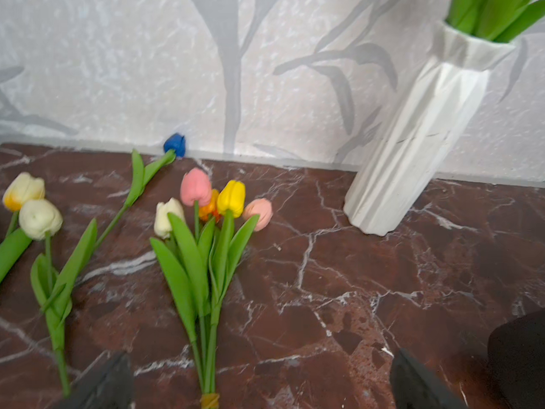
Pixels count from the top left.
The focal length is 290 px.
A vertical partition drawn in the image halfway between the yellow tulip at x=233, y=195 and the white ribbed vase splits the picture in two. Which part holds the white ribbed vase: left or right? Format: JSON
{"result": "right"}
If the white ribbed vase and the yellow tulip at x=233, y=195 were swept rightward together in the camera's view, which of the yellow tulip at x=233, y=195 or the white ribbed vase would be at the back, liable to be bumped from behind? Format: JSON
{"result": "the yellow tulip"}
Suppose another picture is butted against this photo's left edge. Is the white tulip at x=173, y=206 nearer that shared border than the opposite edge? Format: JSON
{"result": "yes"}
